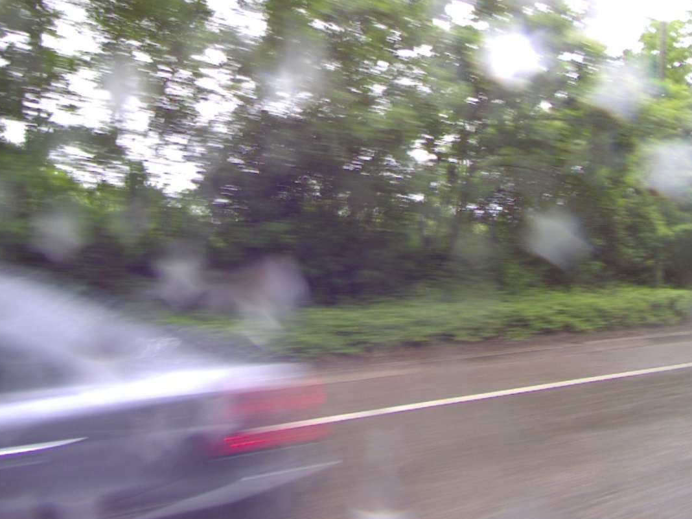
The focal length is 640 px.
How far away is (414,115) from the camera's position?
8.25m

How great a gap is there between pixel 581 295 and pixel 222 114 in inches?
270

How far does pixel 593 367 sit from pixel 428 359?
75.2 inches

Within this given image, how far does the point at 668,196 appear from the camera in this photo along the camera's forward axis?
15.5 m

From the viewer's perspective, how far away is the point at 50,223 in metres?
7.15

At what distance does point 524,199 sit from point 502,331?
474 cm

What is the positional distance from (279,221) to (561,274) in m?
6.54

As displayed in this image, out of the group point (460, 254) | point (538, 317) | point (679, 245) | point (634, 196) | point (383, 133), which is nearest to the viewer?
point (383, 133)

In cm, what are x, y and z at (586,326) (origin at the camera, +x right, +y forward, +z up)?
(357, 1045, -97)

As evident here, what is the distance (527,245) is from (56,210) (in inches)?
359

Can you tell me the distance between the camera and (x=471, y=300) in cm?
959

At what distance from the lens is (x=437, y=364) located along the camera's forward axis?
767cm

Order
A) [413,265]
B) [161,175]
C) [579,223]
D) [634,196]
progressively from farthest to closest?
1. [634,196]
2. [579,223]
3. [413,265]
4. [161,175]

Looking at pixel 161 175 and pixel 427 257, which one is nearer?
pixel 161 175

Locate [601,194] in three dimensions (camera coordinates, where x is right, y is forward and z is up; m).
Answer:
(4.34, 11.87, 1.09)

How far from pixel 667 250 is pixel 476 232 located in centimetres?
482

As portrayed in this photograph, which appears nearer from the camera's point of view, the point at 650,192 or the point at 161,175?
the point at 161,175

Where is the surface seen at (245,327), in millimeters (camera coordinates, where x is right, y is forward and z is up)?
(-407, 2547, -264)

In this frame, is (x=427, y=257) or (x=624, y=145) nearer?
(x=624, y=145)

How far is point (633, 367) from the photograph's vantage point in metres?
8.37

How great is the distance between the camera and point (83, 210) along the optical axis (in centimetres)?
624

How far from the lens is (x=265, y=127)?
29.0ft

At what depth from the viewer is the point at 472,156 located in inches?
427
